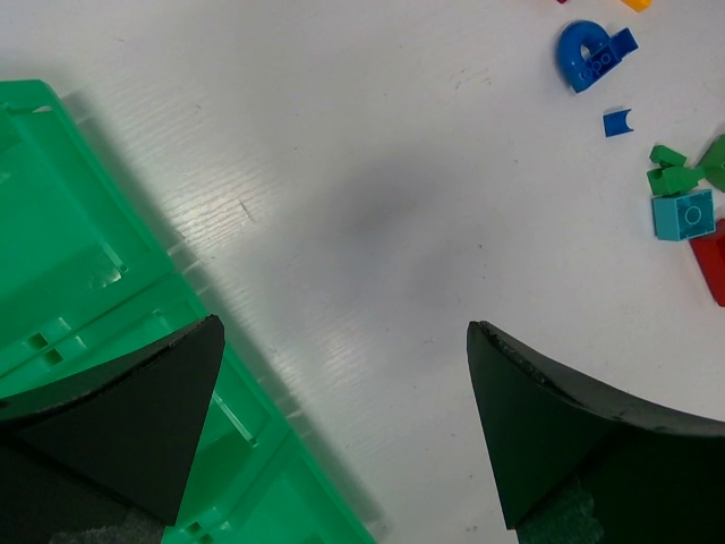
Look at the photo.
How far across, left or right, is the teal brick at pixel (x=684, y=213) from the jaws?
23.7 cm to the right
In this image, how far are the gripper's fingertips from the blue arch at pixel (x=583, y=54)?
28.2 cm
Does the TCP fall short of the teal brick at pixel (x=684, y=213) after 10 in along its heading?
No
